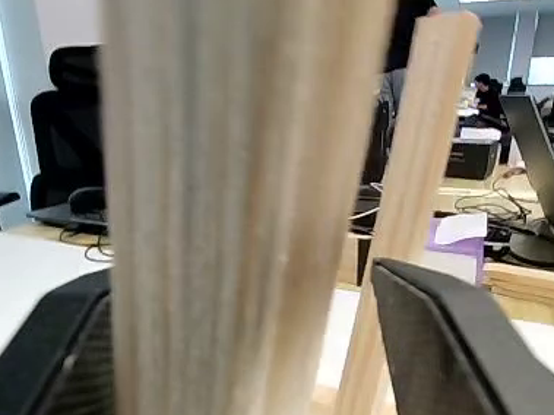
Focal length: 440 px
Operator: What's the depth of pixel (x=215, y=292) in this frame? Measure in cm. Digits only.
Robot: 6.4
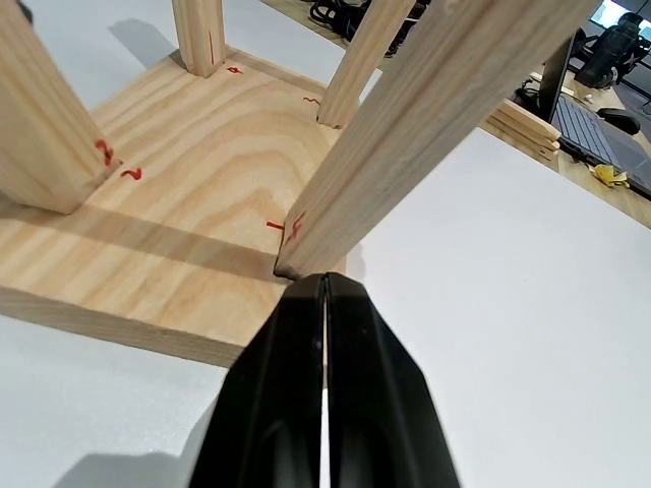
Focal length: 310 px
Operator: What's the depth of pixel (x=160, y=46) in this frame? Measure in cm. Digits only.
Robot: 26.3
